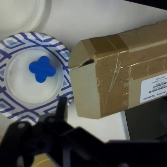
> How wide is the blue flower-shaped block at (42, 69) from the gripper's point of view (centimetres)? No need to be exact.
approximately 3 centimetres
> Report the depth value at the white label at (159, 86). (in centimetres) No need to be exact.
approximately 32 centimetres
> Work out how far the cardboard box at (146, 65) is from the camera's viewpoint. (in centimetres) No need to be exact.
approximately 28 centimetres
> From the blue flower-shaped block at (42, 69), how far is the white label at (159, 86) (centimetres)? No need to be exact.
approximately 22 centimetres
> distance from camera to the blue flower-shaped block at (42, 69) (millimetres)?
approximately 278 millimetres
